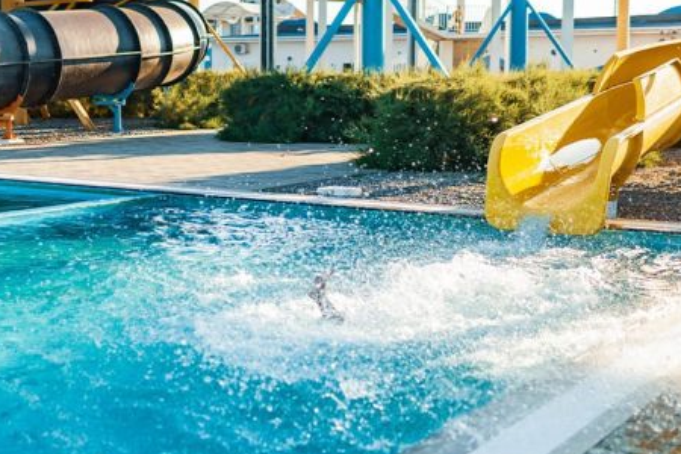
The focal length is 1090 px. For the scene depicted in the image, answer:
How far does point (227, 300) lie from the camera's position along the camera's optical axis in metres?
5.59

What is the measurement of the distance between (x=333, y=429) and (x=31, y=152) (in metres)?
10.1

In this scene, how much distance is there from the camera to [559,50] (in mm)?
17491

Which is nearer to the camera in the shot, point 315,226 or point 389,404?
point 389,404

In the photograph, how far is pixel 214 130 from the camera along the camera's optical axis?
1653cm

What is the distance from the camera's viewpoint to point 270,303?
5503mm

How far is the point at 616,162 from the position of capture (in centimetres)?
731

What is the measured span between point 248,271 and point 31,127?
11505 millimetres

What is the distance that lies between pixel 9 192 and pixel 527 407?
717cm

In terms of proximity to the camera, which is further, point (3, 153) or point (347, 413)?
point (3, 153)

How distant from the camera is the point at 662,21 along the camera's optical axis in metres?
34.7

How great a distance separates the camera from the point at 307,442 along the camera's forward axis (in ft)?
11.8

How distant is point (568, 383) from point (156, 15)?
13.2 meters

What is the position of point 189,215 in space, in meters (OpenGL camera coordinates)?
(-1.17, 0.09, -8.38)

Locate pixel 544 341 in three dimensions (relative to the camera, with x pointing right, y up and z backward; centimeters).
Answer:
(87, -49, -473)

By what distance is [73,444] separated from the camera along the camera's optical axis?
363 cm

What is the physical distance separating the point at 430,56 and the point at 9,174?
6018 millimetres

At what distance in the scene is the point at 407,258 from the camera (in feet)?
21.8

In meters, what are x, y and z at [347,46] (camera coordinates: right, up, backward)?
(0.24, 6.52, -39.04)

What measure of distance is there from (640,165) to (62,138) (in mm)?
7989

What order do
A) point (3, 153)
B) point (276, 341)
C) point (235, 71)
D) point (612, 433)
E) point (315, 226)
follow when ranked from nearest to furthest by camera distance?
point (612, 433) < point (276, 341) < point (315, 226) < point (3, 153) < point (235, 71)

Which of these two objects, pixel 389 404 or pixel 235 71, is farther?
pixel 235 71

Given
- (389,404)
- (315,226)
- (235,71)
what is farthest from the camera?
(235,71)
